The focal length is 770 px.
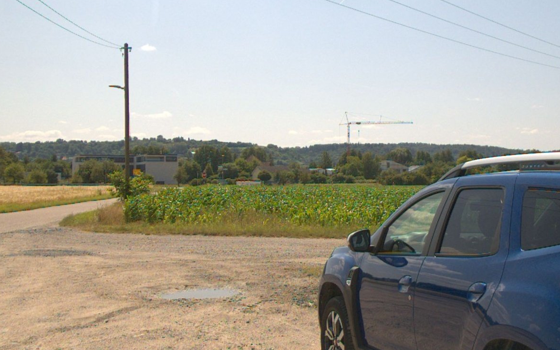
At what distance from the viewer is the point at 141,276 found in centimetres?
1277

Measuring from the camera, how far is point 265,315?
9068 millimetres

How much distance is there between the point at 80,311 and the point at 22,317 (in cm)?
69

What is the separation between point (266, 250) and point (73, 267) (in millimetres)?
4481

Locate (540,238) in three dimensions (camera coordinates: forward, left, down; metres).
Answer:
(3.77, -1.30, 0.30)

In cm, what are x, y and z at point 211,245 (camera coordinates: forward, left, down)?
(1808, 160, 158)

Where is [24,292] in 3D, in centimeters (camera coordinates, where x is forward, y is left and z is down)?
(1114, 360, 158)

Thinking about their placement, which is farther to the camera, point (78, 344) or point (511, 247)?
point (78, 344)

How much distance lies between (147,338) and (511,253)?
4734 mm

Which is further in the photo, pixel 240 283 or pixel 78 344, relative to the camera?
pixel 240 283

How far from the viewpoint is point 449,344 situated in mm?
4376

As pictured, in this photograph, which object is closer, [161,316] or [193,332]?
[193,332]

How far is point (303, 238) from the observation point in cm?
1967

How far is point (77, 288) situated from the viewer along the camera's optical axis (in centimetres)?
1136

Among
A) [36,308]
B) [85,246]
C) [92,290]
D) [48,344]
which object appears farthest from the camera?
[85,246]

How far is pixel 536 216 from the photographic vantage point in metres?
3.96

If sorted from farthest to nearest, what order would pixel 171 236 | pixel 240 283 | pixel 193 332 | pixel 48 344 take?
pixel 171 236 → pixel 240 283 → pixel 193 332 → pixel 48 344

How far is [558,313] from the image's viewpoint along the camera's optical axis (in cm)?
341

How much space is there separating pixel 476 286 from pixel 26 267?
37.3 ft

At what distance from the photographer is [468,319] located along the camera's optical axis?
418 centimetres

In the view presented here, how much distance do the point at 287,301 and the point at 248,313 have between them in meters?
0.89

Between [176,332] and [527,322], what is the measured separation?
5.19m

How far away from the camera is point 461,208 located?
15.2ft
